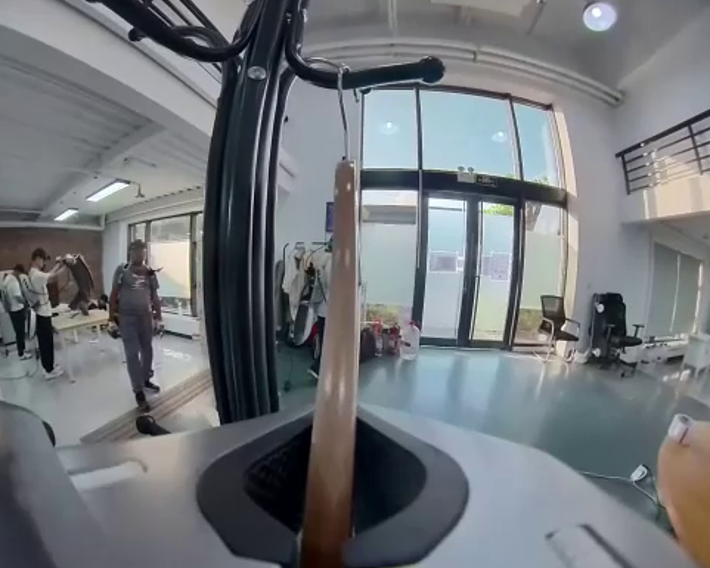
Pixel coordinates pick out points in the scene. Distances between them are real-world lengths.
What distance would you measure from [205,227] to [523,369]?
359.7 centimetres

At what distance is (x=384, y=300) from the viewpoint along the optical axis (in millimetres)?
3403

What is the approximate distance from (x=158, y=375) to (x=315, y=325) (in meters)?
2.177

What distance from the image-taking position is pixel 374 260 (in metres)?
3.403

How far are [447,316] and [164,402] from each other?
12.438 feet

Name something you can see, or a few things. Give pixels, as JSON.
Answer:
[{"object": "hanger", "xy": [329, 366]}]

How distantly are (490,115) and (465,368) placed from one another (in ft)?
13.343

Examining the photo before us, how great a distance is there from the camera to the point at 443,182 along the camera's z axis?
10.369 feet

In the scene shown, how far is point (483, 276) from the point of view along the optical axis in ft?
10.498

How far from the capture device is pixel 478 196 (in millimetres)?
3115

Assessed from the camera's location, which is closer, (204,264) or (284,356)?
(204,264)

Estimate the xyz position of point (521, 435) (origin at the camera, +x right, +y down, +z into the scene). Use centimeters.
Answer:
(136.5, 121.7, 134.4)

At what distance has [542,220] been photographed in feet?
9.876

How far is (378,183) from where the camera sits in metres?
3.316

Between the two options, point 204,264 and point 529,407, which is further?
point 529,407

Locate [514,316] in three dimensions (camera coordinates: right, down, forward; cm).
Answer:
(257.5, 50.6, 315.1)

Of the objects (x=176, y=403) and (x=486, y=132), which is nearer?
(x=176, y=403)

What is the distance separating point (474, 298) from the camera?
10.616ft
